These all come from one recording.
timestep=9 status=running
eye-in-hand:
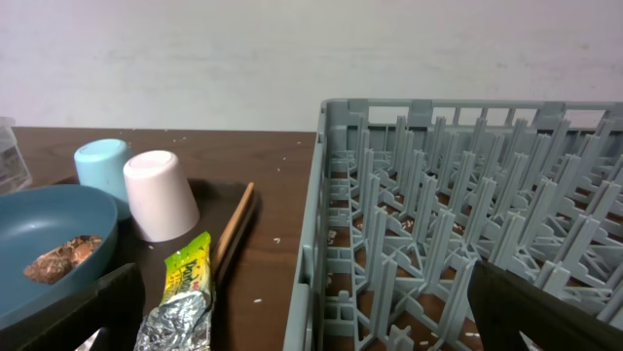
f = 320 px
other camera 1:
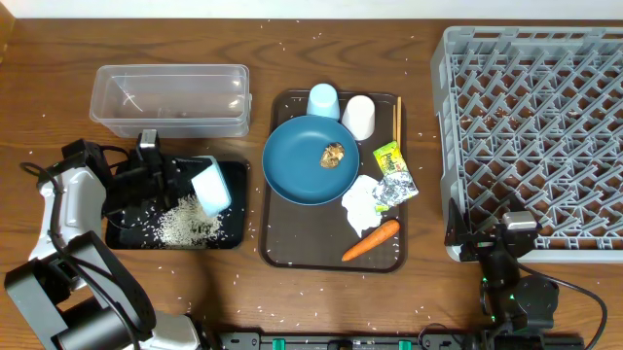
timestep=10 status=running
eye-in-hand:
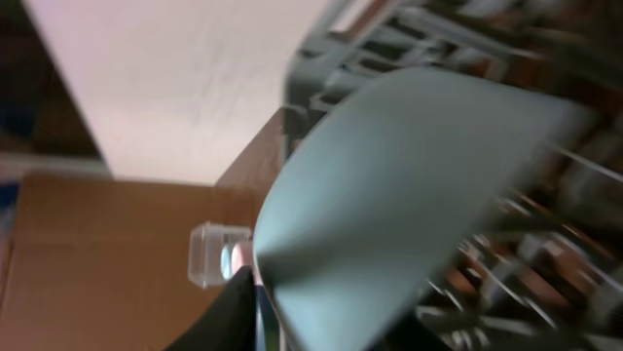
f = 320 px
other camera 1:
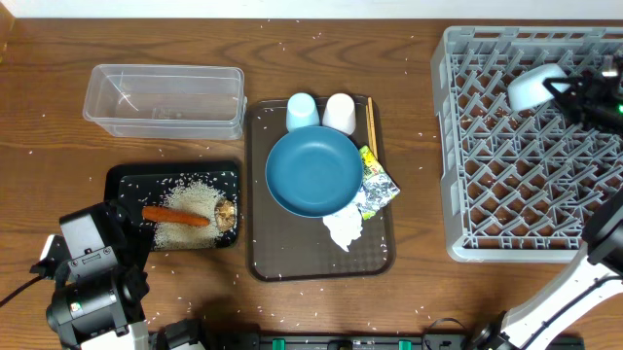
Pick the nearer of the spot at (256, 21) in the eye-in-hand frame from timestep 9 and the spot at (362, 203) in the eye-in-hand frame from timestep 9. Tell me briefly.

the spot at (362, 203) in the eye-in-hand frame from timestep 9

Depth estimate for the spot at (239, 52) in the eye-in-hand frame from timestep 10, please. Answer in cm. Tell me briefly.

About 44.9 cm.

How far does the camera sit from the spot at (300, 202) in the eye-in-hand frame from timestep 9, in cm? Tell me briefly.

Approximately 41.3 cm.

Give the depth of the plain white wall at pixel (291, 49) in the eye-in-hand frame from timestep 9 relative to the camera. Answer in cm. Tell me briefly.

I'd say 53.4 cm.

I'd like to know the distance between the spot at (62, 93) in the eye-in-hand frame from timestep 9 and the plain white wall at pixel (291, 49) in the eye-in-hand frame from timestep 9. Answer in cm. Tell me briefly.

Straight line: 46.5 cm.

